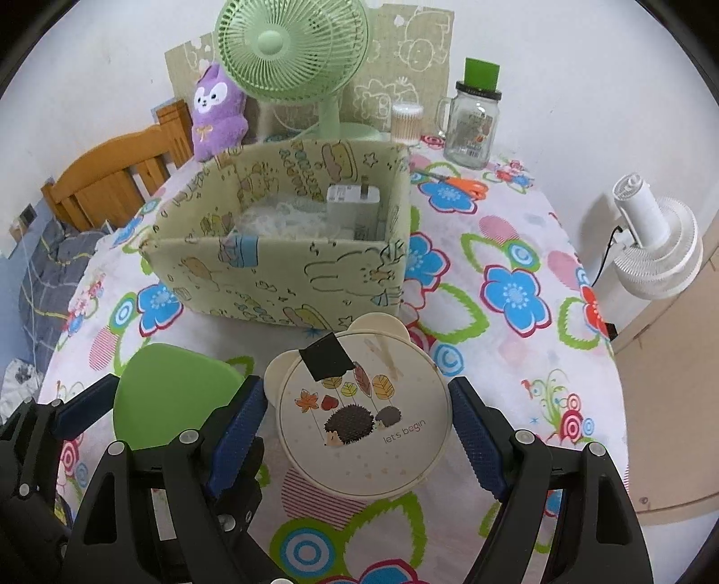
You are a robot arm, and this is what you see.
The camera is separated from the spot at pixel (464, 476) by 0.160 metres.
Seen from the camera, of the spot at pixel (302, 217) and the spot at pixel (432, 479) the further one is the spot at pixel (302, 217).
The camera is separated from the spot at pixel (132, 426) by 0.104 metres.
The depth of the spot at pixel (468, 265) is 0.268 metres.
